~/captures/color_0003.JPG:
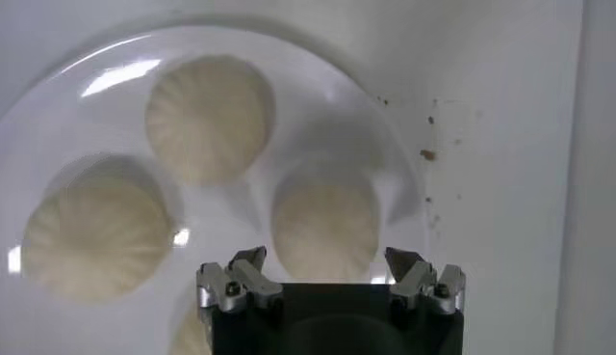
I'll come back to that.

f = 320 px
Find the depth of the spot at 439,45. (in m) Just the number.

0.269

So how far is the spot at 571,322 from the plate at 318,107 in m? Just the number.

0.311

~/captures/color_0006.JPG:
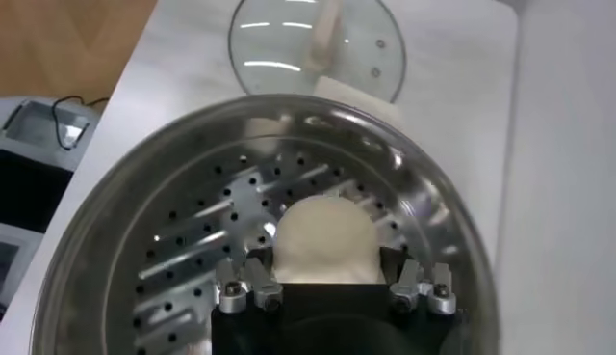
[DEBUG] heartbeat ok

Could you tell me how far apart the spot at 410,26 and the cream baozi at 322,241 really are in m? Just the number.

0.474

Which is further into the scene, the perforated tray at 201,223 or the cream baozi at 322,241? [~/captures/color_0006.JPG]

perforated tray

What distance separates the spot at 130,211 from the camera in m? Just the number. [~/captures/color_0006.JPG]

0.249

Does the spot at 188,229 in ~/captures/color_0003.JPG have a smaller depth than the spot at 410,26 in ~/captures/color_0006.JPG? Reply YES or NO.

YES

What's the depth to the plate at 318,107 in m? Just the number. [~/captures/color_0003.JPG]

0.239

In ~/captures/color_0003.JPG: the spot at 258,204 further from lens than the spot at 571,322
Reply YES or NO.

NO

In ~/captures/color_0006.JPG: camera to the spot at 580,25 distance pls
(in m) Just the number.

0.452

